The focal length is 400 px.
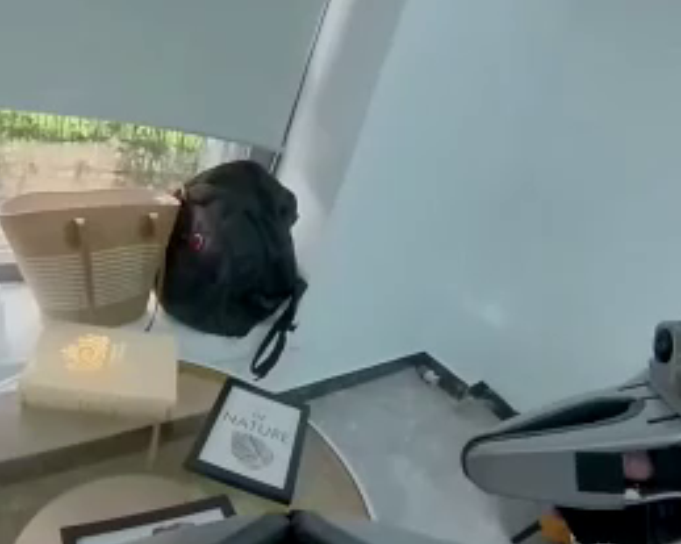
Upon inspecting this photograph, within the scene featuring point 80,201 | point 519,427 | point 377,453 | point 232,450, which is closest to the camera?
point 519,427

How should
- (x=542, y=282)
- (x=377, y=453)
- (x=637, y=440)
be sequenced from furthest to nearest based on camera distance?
(x=542, y=282), (x=377, y=453), (x=637, y=440)

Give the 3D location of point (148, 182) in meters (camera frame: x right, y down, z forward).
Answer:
(-0.591, -0.292, 1.160)

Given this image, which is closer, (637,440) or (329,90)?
(637,440)

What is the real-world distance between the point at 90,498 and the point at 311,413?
1052mm

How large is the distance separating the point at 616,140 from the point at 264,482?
1817 mm

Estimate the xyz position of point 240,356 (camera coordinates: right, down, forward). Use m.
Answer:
(-0.259, 0.218, 0.997)

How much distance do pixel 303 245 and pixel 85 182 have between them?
67.0 cm

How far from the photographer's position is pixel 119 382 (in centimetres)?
51.5

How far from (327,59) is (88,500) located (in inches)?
43.35

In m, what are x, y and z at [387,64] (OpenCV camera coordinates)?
(0.120, -0.500, 0.926)

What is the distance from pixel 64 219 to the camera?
2.029ft

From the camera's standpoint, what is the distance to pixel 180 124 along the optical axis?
851mm

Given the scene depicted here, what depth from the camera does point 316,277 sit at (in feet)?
3.695

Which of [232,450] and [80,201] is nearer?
[232,450]

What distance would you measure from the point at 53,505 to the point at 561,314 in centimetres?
184.8

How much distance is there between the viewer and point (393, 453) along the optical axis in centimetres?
135.3

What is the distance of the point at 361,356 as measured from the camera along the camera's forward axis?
1.541 meters

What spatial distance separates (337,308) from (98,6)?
101.0 cm

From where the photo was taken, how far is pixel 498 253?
71.26 inches

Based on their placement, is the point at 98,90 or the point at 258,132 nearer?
the point at 98,90

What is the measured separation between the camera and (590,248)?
62.40 inches

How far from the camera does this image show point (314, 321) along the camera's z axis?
1218 mm
